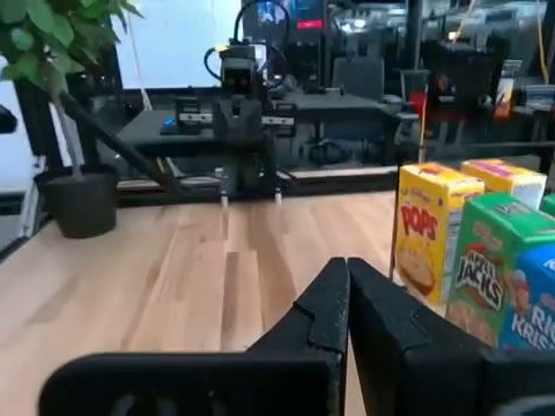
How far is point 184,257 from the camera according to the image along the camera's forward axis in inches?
22.34

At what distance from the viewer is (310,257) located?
552 millimetres

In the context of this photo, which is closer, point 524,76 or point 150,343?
point 150,343

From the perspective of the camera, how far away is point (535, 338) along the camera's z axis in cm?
19.3

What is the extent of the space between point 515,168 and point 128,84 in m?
3.556

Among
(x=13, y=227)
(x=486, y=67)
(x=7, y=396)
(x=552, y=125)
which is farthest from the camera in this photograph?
(x=552, y=125)

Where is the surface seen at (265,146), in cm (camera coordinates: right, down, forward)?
(-2.2, -12.3, 75.7)

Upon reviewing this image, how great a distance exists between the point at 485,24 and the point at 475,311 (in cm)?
466.4

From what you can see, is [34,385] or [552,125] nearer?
[34,385]

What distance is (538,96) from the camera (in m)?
2.863

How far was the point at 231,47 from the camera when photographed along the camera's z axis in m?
0.611

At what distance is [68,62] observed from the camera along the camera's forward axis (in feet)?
1.745

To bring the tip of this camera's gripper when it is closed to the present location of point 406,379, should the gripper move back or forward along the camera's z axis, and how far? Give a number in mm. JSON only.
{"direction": "back", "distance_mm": 53}

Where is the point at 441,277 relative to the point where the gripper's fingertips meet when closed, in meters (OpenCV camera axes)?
(0.132, 0.046, 0.229)

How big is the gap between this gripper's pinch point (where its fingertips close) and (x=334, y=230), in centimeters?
52.8

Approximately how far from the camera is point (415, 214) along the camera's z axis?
35.8cm

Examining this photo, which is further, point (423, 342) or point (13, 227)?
point (13, 227)

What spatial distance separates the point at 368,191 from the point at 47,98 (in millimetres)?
629

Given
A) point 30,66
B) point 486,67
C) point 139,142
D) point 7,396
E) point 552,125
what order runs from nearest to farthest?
1. point 7,396
2. point 30,66
3. point 139,142
4. point 486,67
5. point 552,125

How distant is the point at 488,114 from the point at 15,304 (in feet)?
9.455

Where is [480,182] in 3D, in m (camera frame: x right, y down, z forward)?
(0.181, -0.023, 0.319)

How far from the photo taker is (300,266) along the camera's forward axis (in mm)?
528

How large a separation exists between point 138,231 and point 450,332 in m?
0.653

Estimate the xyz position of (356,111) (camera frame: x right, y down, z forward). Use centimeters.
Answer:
(26.6, -32.1, 123.4)

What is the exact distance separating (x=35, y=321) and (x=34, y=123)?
0.401 metres

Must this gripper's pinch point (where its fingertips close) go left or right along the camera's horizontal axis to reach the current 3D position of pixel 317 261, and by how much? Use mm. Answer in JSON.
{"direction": "right", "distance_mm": 37}

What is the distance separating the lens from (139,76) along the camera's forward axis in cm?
339.6
